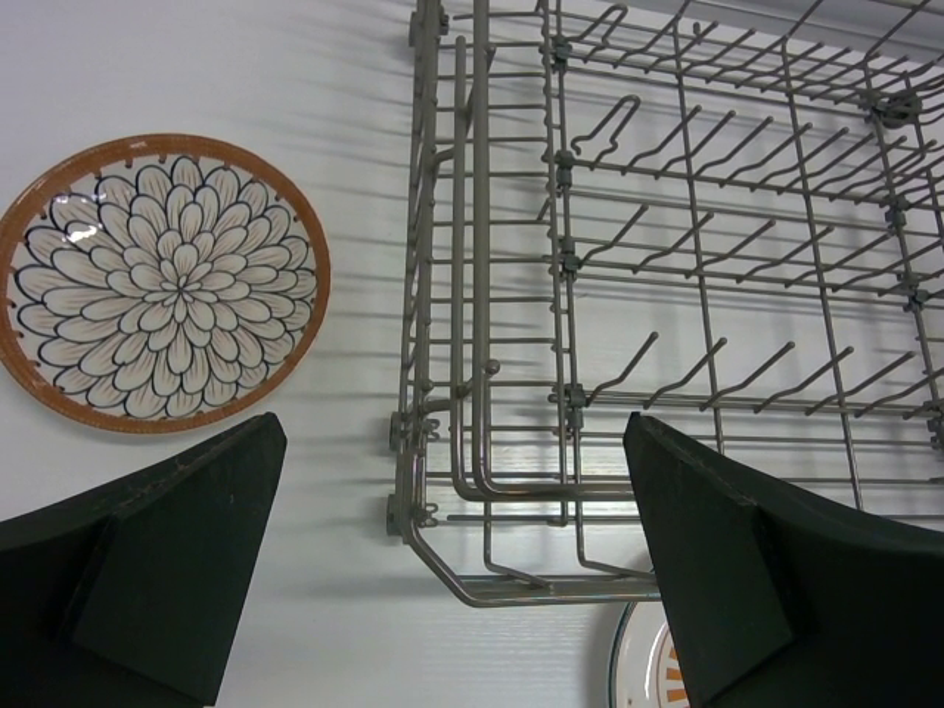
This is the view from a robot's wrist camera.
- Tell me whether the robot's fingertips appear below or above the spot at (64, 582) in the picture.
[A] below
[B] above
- B
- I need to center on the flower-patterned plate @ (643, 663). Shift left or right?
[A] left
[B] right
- B
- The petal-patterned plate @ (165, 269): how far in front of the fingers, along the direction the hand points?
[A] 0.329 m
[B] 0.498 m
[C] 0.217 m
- C
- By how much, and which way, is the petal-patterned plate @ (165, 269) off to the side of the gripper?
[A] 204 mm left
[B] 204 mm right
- A
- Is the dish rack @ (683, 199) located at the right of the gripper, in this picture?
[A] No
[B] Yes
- B
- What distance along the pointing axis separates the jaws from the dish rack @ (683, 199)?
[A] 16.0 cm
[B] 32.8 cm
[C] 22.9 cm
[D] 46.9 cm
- B
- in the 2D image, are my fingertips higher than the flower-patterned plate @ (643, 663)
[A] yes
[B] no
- A
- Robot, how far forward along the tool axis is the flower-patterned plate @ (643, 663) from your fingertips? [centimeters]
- 0.7 cm
